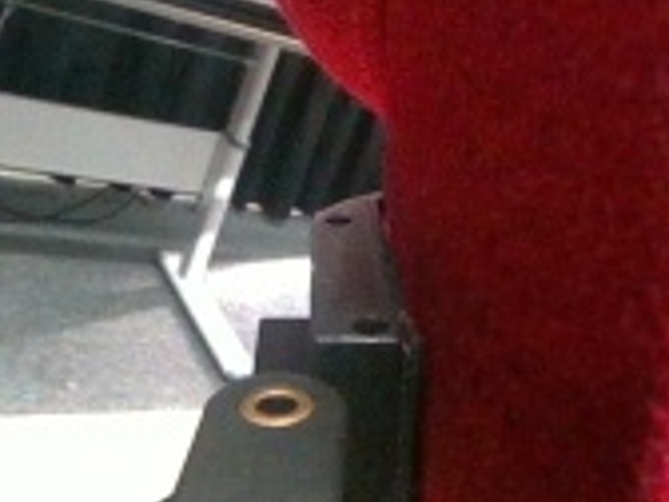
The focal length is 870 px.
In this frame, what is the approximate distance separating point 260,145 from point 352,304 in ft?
7.626

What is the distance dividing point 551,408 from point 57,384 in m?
1.591

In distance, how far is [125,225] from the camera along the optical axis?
2.211 metres

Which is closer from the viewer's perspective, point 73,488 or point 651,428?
point 651,428

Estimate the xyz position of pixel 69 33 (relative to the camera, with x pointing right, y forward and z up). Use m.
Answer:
(-0.572, 1.861, 0.470)

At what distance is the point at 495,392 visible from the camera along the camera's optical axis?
2.81 inches

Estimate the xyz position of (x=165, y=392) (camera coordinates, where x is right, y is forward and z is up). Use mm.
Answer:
(-322, 1651, -269)

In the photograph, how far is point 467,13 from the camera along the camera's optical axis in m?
0.067

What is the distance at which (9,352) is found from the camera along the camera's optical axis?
1591mm

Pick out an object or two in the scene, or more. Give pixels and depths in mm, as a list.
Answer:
- red brim (563, 205): 61 mm

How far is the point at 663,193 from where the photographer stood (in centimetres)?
5.5

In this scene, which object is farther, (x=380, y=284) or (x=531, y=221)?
(x=380, y=284)

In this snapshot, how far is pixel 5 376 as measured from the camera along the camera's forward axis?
1528 mm

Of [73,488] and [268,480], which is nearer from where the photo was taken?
[268,480]

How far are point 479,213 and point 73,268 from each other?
1.952 metres

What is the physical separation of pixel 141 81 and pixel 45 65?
0.215 m

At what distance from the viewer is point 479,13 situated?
0.066 m

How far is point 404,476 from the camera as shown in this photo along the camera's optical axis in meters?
0.085
